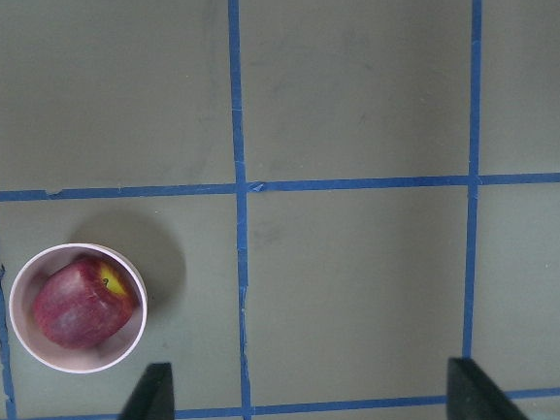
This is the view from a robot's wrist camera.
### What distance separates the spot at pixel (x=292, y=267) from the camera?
Approximately 458 millimetres.

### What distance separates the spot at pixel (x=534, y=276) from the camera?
Approximately 477 millimetres.

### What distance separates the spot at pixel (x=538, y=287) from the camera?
Approximately 479 millimetres.

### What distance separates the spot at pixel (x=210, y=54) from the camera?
Approximately 425 millimetres.

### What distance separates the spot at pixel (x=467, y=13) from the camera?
Approximately 435 millimetres.

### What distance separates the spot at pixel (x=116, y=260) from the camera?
Approximately 390 millimetres.

